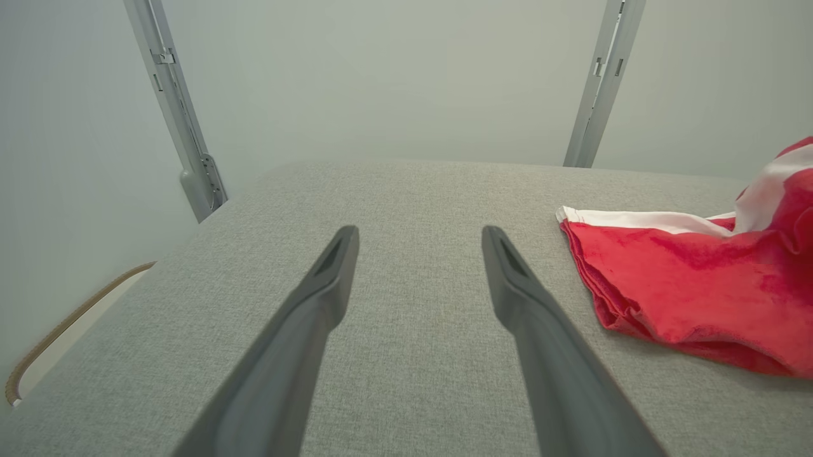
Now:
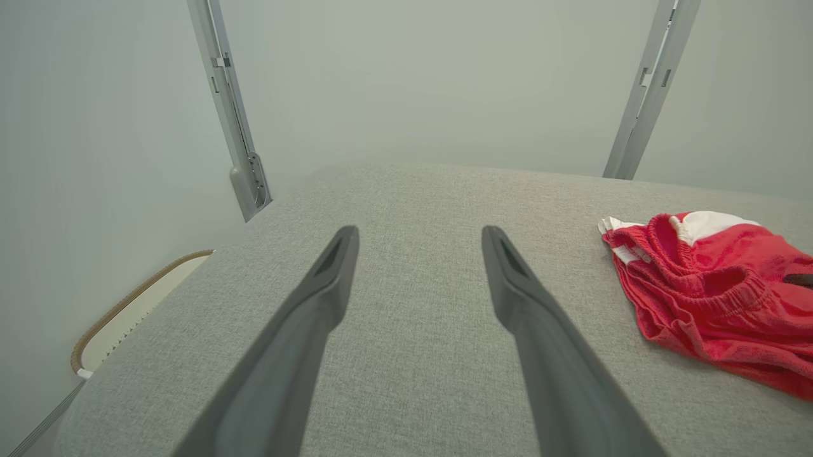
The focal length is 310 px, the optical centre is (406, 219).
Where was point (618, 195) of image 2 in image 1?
[575, 183]
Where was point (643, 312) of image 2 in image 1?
[599, 300]
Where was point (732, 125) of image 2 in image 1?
[680, 112]
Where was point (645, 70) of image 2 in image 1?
[599, 60]
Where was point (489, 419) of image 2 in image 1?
[448, 424]
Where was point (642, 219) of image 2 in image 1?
[598, 206]
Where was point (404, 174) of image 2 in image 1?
[363, 171]
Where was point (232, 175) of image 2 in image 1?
[183, 179]
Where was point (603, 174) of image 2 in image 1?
[564, 163]
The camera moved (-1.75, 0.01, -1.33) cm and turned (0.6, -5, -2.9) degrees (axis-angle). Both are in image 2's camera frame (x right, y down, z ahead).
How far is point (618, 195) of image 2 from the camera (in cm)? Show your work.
Match in image 1: (575, 183)
Lens distortion: small
With the camera's turn undone = (575, 183) rotated by (-0.6, 5, 2.9) degrees = (613, 194)
Shift in x = 613 - 618 = -5 px, too small to triangulate
Depth by eye ≈ 40.7 cm
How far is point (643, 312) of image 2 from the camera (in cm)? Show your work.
Match in image 1: (599, 300)
Lens distortion: small
With the camera's turn undone = (599, 300) rotated by (-0.6, 5, 2.9) degrees = (635, 320)
Shift in x = 635 - 643 = -8 px, too small to triangulate
Depth by eye ≈ 23.5 cm
